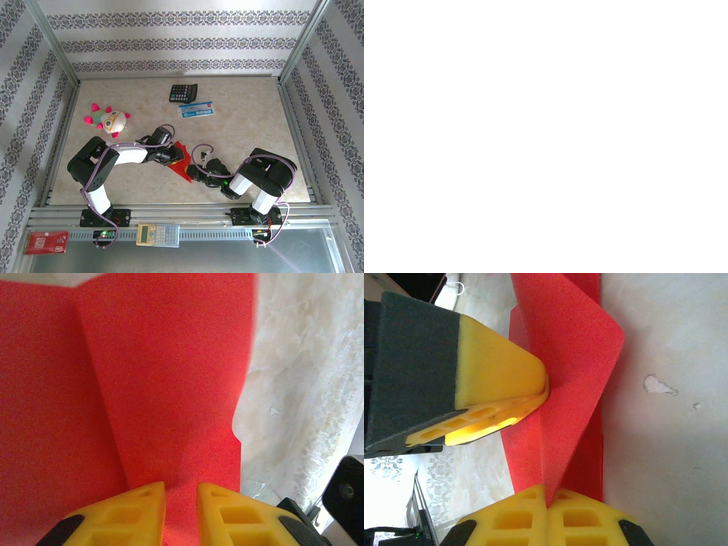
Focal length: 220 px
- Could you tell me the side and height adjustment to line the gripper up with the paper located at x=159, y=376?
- 0.8cm left, 4.8cm up
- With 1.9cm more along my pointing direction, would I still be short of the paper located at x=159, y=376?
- no
